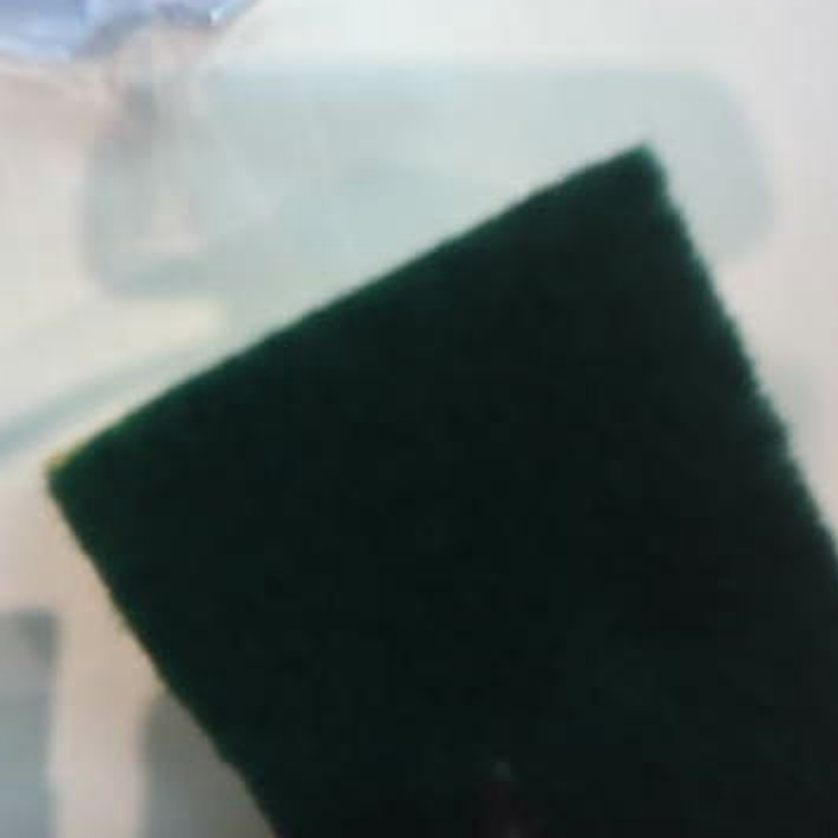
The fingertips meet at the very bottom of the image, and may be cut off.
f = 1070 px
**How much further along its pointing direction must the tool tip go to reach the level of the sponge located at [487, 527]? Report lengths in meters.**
0.021

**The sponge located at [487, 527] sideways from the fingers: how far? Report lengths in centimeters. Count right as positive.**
+2.9

